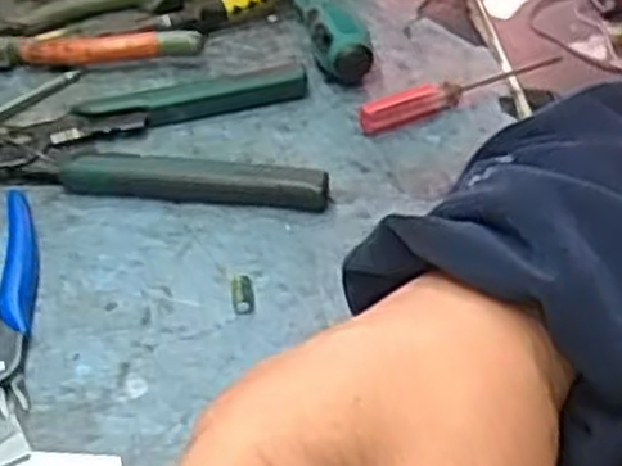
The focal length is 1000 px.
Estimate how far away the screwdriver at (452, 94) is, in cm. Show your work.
Edges: (359, 124), (560, 57)
Real size parallel to the image plane ≈ 11.1 cm
Size in the image = √((560 − 359)² + (124 − 57)²) = 212 px
Depth = focal length × real size / size in the image = 1000 × 11.1 / 212 = 52.4 cm
